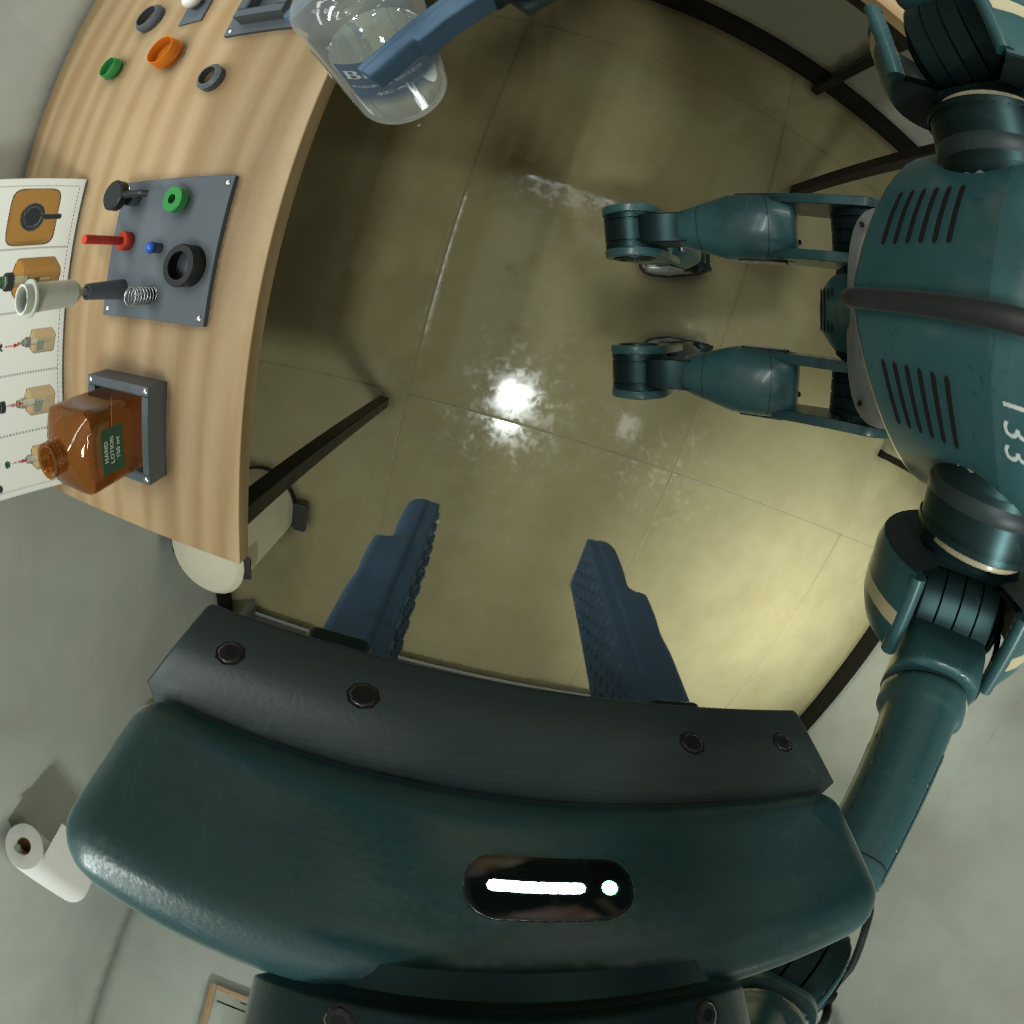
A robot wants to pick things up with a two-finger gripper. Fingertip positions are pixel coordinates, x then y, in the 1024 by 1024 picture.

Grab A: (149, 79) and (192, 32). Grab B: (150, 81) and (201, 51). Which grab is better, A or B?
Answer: A

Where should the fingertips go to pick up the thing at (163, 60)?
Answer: [[151, 76], [190, 44]]

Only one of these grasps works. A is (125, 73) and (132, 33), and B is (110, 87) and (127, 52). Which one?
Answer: B

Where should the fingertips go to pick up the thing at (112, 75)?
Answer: [[104, 86], [126, 53]]

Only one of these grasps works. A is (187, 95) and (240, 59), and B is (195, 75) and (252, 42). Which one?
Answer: A

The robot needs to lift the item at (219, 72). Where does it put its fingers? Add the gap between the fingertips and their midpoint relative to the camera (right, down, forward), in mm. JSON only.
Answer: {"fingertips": [[196, 97], [229, 60]], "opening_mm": 54, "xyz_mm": [-317, -459, 224]}

